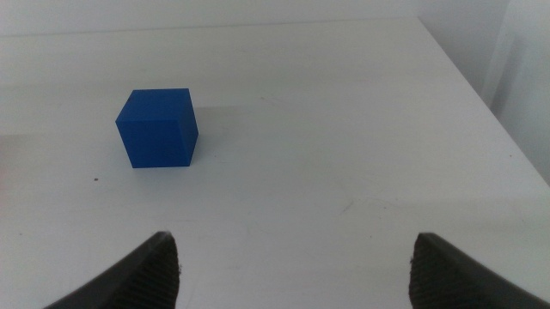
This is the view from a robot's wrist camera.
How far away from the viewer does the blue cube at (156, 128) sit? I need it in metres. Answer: 0.321 m
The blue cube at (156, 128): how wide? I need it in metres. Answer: 0.074 m
